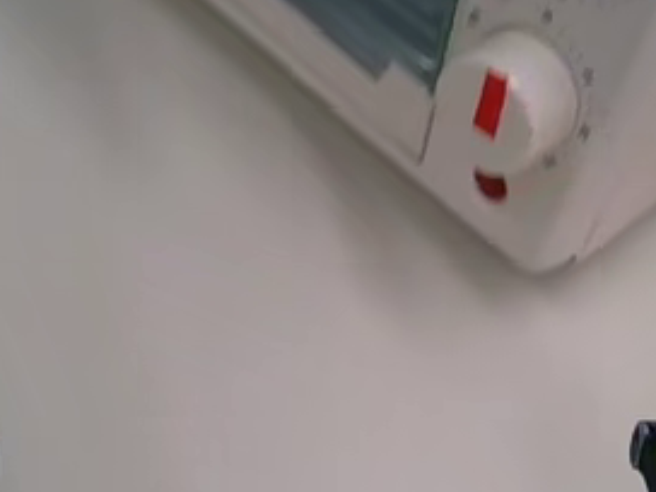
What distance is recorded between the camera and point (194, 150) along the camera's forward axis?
35.2cm

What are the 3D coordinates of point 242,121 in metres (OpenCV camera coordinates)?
(-0.032, -0.045, 0.362)

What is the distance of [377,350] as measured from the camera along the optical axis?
303 millimetres

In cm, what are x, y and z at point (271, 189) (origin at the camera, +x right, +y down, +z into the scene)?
(-2.1, -2.0, 34.3)

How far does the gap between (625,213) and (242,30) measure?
17.0cm

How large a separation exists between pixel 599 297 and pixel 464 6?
108mm

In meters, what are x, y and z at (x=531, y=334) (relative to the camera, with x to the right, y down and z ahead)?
(0.066, 0.029, 0.312)

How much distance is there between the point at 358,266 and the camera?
32.4cm

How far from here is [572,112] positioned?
264 mm

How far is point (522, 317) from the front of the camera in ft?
1.037

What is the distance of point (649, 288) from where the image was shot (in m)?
0.328

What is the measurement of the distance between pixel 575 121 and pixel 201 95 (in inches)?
6.13

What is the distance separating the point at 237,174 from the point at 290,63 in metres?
0.043

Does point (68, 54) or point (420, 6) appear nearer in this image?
point (420, 6)

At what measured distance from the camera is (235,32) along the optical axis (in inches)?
15.37

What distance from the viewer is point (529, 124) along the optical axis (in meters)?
0.262

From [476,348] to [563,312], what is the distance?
0.111ft

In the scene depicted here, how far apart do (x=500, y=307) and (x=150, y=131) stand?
142mm

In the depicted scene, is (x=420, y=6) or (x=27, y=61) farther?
(x=27, y=61)

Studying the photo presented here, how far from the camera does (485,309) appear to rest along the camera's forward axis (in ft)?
1.038
